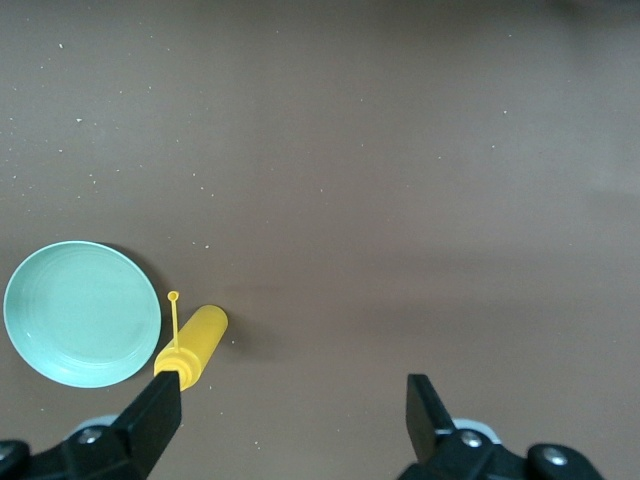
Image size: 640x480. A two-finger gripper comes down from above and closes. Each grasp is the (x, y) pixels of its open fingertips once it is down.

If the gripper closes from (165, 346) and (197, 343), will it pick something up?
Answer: No

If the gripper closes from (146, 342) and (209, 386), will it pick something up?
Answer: Yes

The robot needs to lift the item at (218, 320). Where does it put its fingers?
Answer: [[157, 331], [218, 373]]

